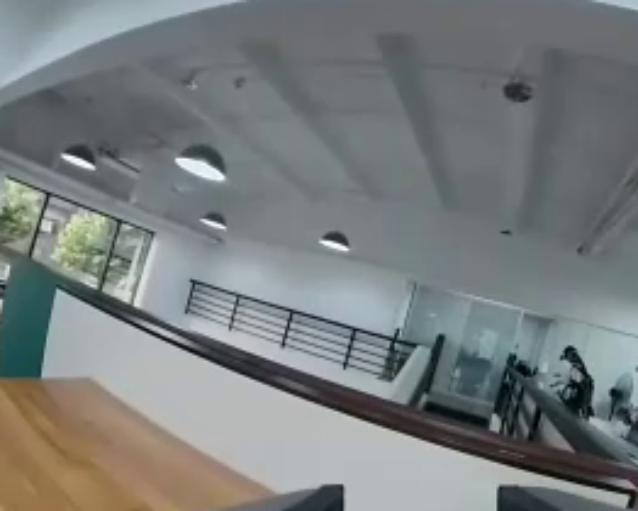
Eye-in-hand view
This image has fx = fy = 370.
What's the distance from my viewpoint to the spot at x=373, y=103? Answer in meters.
About 4.18 m.
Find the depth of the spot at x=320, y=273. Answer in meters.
About 6.94 m.
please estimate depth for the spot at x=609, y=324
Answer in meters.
About 4.82 m.
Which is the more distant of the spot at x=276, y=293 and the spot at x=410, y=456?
The spot at x=276, y=293.
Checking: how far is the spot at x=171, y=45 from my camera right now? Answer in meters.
About 1.71 m.
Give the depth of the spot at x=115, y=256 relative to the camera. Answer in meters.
About 7.07 m.
